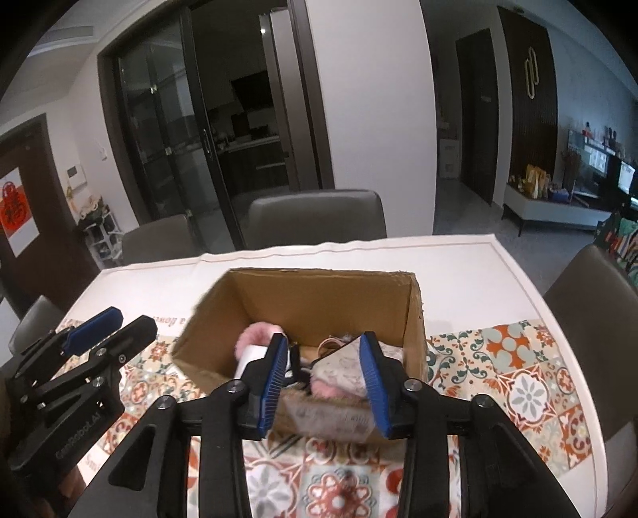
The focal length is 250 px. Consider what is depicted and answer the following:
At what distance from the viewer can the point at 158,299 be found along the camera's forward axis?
20.83 inches

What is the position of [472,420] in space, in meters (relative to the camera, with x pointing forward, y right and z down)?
(0.061, 0.051, 0.049)

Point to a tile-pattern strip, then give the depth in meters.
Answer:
(518,382), 0.246 meters

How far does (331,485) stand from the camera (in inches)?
8.01

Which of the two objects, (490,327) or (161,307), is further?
(161,307)

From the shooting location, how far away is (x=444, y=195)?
2.52 metres

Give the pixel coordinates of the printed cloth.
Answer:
[342,366]

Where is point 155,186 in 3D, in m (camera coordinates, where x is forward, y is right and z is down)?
(1.473, -1.274, -0.674)

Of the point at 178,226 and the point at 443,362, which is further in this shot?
the point at 178,226

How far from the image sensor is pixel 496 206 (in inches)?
82.48

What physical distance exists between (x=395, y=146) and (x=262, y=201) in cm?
88.1

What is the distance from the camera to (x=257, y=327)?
1.102 ft

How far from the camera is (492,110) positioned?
168.6 centimetres

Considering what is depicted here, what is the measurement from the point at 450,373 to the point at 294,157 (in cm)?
149.6

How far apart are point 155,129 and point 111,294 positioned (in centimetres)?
131.3

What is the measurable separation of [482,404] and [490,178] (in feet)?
9.77

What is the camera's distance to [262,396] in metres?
0.08

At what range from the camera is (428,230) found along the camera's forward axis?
143.0 centimetres

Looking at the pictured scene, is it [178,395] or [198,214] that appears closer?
[178,395]
